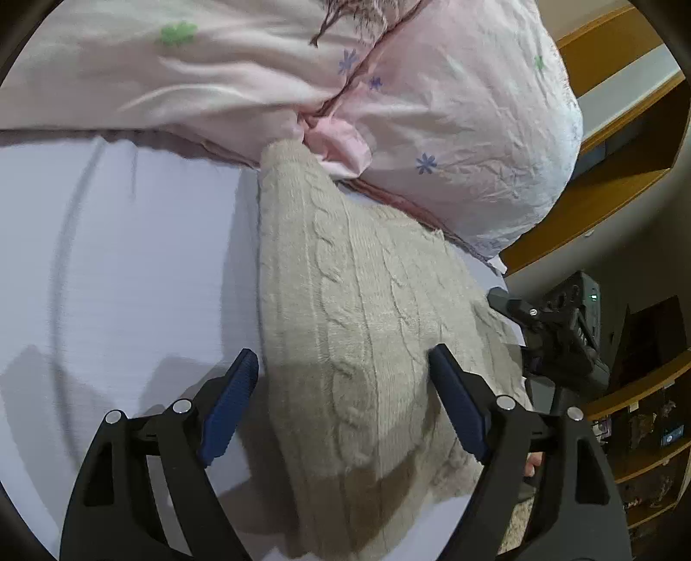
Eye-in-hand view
estimated 3D distance, the pale lilac bed sheet at pixel (130, 268) to pixel (454, 374): 14.6 centimeters.
